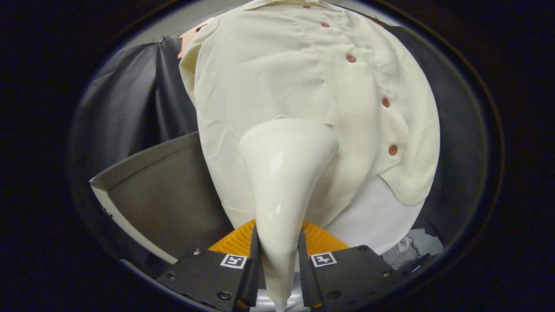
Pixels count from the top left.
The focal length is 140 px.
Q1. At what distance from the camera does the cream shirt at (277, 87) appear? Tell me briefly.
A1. The cream shirt at (277, 87) sits 17.1 centimeters from the camera.

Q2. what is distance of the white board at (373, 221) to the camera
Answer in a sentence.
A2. Measured from the camera, the white board at (373, 221) is 20.1 centimeters away.

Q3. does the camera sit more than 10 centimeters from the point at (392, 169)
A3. yes

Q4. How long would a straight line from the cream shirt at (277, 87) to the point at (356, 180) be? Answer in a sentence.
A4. A straight line from the cream shirt at (277, 87) to the point at (356, 180) would be 18.6 centimeters long.

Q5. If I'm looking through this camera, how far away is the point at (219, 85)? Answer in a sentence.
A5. The point at (219, 85) appears at a camera distance of 18.2 centimeters.

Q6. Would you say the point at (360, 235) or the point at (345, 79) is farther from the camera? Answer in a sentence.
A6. From the camera's viewpoint, the farther of the point at (360, 235) and the point at (345, 79) is the point at (360, 235).

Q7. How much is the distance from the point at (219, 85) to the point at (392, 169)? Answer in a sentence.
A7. A straight line from the point at (219, 85) to the point at (392, 169) would be 33.6 centimeters long.

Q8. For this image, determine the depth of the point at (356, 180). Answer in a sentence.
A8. The camera's distance to the point at (356, 180) comes out to 18.0 centimeters.

